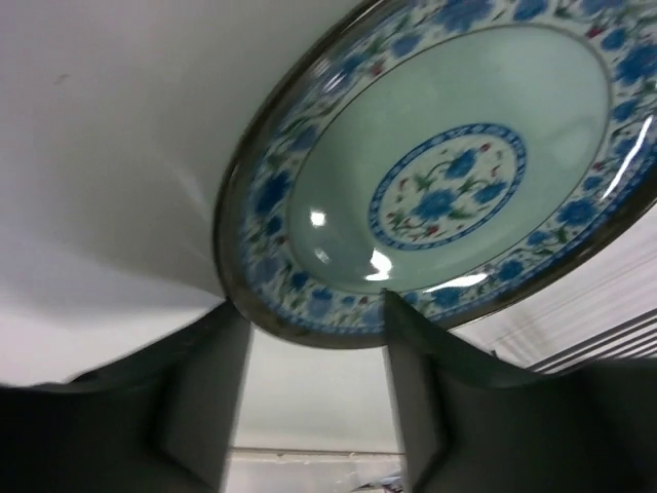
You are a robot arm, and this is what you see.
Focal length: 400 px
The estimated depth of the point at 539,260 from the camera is 16.6 cm.
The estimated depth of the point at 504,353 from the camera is 28.5 cm.
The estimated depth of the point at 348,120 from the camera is 9.6 cm.
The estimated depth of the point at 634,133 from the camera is 12.4 cm.
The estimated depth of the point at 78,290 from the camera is 11.9 cm.
